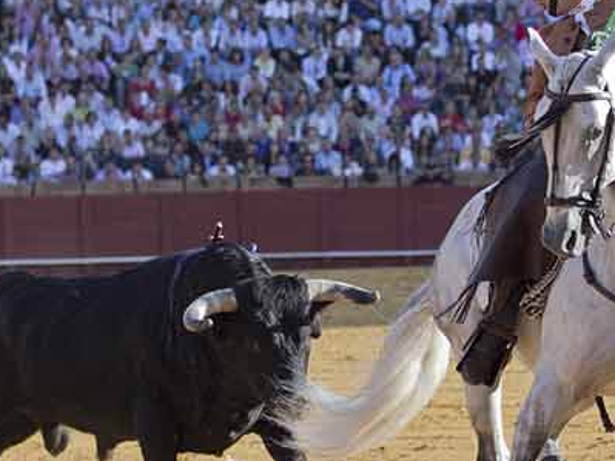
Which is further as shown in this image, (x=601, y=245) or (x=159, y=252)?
(x=159, y=252)

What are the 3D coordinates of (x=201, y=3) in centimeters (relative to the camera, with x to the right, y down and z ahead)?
(-129, -274, 4612)

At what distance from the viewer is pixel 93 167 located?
41257 millimetres

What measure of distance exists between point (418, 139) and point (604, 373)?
100 feet

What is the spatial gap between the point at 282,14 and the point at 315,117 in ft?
13.2

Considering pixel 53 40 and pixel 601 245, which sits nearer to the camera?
pixel 601 245

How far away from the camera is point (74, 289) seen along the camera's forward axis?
16.5 metres

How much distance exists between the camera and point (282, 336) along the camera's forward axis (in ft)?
47.7

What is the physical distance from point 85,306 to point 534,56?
5.76 m

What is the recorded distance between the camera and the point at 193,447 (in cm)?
1549

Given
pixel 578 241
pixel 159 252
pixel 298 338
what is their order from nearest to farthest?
pixel 578 241 → pixel 298 338 → pixel 159 252

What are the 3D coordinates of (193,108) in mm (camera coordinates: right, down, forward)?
(-1265, -1351, 42317)

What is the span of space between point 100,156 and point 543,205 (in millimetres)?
29687

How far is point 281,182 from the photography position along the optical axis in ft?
135

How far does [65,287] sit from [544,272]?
5.03 meters

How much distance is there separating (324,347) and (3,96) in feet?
50.3

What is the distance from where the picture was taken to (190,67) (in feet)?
144

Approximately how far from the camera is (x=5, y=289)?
55.3 feet

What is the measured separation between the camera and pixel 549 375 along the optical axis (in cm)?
1104

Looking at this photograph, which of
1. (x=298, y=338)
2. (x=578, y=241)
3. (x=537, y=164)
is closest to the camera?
(x=578, y=241)

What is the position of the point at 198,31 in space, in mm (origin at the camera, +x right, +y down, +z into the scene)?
(-1277, -2320, 44517)

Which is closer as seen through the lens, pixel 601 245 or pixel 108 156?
pixel 601 245

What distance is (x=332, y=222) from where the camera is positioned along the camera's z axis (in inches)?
1603
